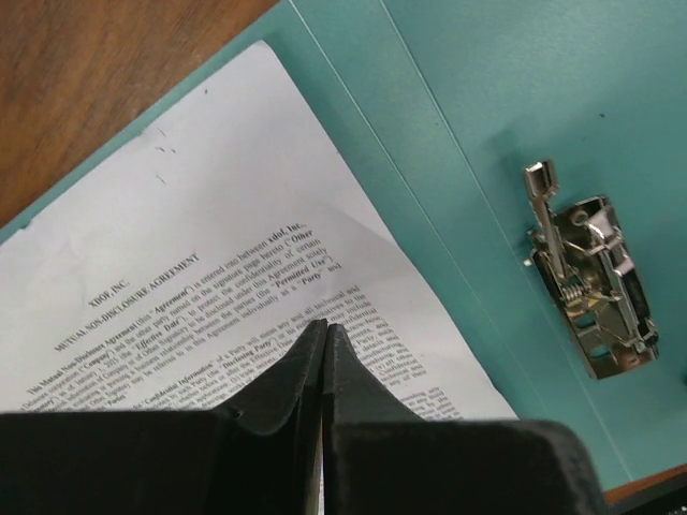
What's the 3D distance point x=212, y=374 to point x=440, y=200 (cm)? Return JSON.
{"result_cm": 12}

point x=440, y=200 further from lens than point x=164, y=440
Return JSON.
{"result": true}

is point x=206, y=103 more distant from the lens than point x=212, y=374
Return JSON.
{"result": false}

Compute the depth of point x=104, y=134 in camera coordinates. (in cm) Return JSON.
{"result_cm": 13}

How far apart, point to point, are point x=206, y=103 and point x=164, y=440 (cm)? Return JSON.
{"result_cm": 11}

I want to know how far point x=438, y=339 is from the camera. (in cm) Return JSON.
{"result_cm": 18}

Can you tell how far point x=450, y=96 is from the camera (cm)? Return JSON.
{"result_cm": 13}

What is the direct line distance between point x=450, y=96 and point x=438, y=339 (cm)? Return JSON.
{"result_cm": 10}

